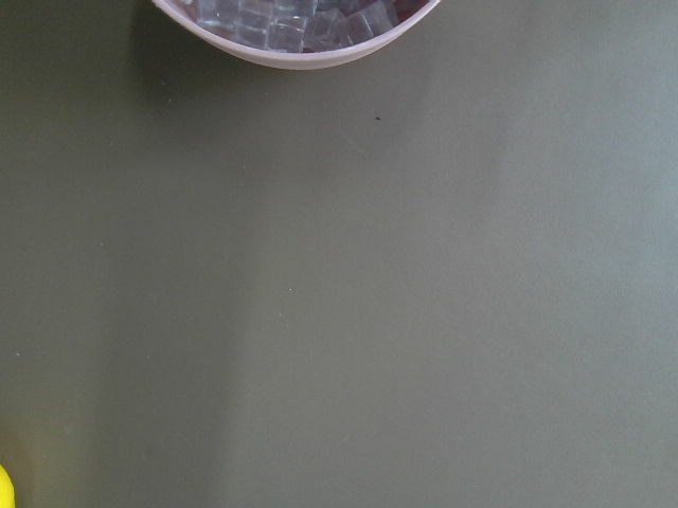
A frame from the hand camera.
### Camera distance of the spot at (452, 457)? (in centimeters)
34.7 cm or so.

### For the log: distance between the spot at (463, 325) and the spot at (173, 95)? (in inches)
Straight line: 10.0 in.

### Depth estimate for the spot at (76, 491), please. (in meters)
Approximately 0.337 m.

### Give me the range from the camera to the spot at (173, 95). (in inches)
Roughly 13.0 in from the viewpoint.

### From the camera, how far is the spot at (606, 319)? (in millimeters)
Roughly 348 mm from the viewpoint.

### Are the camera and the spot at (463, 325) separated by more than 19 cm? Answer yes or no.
yes

